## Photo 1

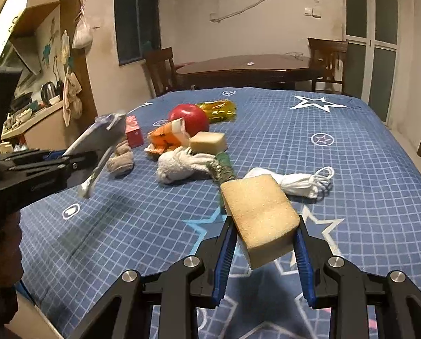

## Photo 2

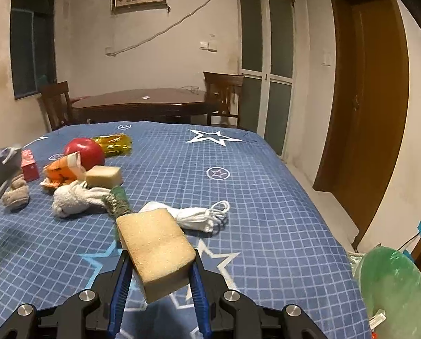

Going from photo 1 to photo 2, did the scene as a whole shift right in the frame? no
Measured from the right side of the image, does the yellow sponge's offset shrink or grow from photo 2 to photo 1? shrink
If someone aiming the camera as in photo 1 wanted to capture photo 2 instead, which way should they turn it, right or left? right
